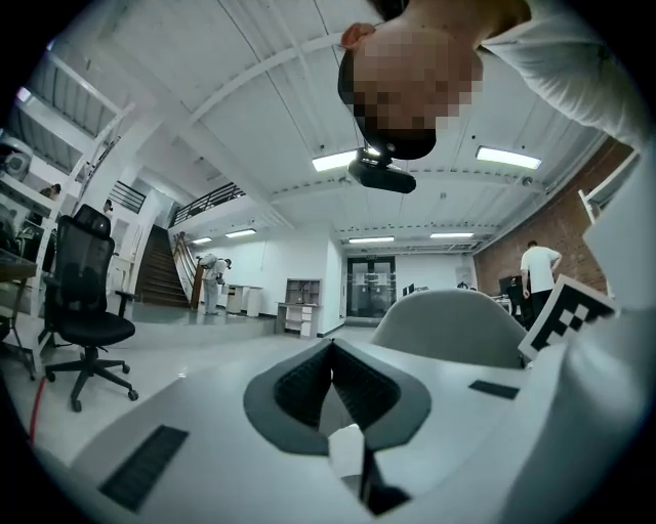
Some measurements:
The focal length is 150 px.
1. How far away from the viewer does the spot at <396, 200> sit? Measure in metres.
approximately 2.96 meters
2. Of the spot at <386, 197> and the spot at <295, 285>, which one is farther from the camera?
the spot at <295, 285>
3. So how far away from us is the spot at <325, 280> in this picture? Measure in metres.
approximately 3.54 meters
4. Distance between the spot at <386, 197> and the spot at <248, 147> please
Measure in metres.
approximately 2.65 meters
5. At what distance from the camera does the spot at <369, 217> appear? Measure in metres.
approximately 3.73 meters
